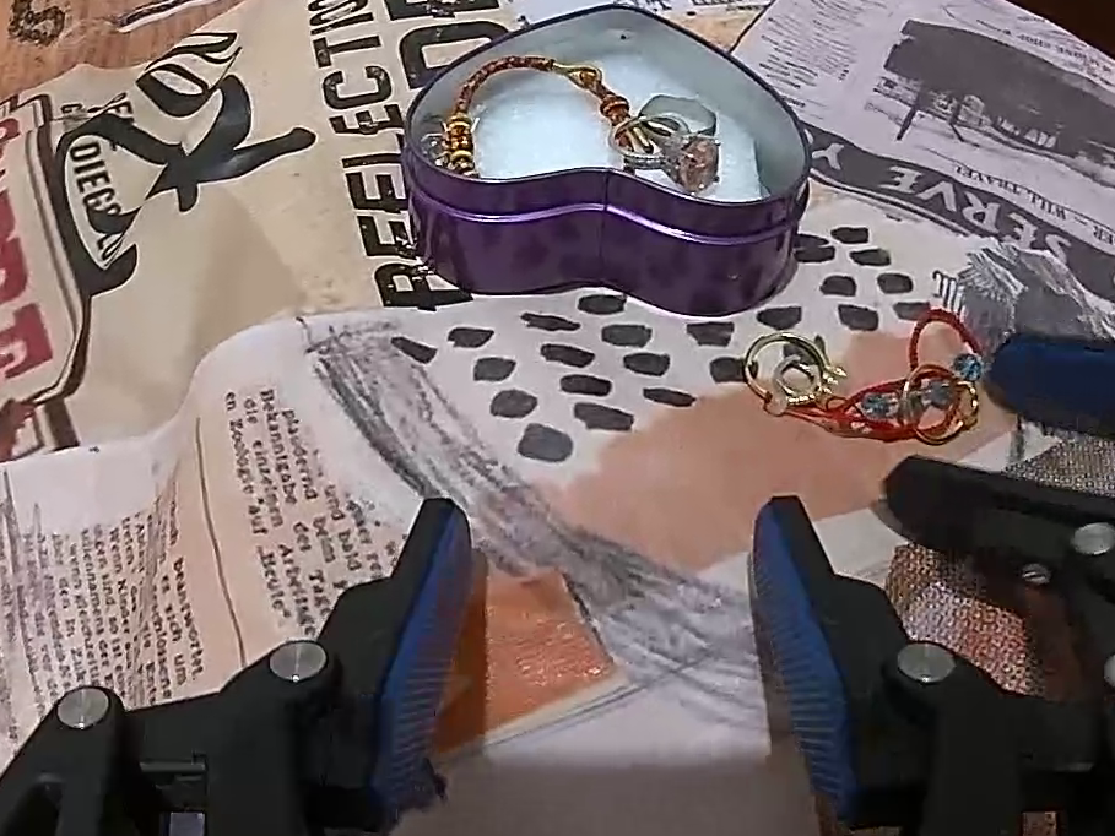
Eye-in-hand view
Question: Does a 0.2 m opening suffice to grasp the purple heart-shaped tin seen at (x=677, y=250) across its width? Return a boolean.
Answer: true

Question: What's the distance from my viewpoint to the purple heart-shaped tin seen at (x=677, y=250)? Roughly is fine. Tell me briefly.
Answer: Roughly 0.17 m.

